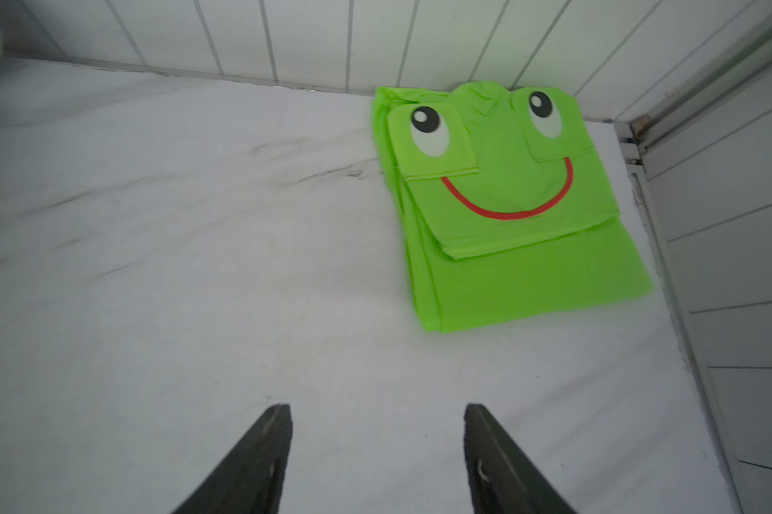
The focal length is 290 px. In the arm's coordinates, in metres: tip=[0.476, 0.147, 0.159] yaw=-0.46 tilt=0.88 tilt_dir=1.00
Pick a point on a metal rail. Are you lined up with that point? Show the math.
Metal rail: at (665, 246)
Where the gripper would land, going straight down: (356, 402)
Gap right in the image ≈ 0.363 m
Gap up in the image ≈ 0.157 m
Image right, in the arm's axes = (cos(yaw), sin(yaw)) = (cos(-0.46), sin(-0.46)) = (0.896, -0.444)
Image up, in the arm's axes = (-sin(yaw), cos(yaw)) = (0.444, 0.896)
Move = gap right × image right + gap up × image up = 0.363 × (0.896, -0.444) + 0.157 × (0.444, 0.896) = (0.395, -0.021) m
New position = tip + move = (0.476, 0.147) + (0.395, -0.021) = (0.871, 0.126) m
Length of the move = √(0.395² + (-0.021)²) = 0.396 m
Lined up (within 0.02 m)? 0.396 ≥ 0.02, so no
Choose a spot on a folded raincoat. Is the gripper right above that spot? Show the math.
Folded raincoat: at (507, 210)
Where the gripper would land, going straight down: (356, 402)
Gap right in the image ≈ 0.137 m
Gap up in the image ≈ 0.157 m
Image right, in the arm's axes = (cos(yaw), sin(yaw)) = (cos(-0.46), sin(-0.46)) = (0.896, -0.444)
Image up, in the arm's axes = (-sin(yaw), cos(yaw)) = (0.444, 0.896)
Move = gap right × image right + gap up × image up = 0.137 × (0.896, -0.444) + 0.157 × (0.444, 0.896) = (0.192, 0.080) m
New position = tip + move = (0.476, 0.147) + (0.192, 0.080) = (0.668, 0.227) m
Length of the move = √(0.192² + 0.080²) = 0.208 m
Lined up (within 0.02 m)? 0.208 ≥ 0.02, so no
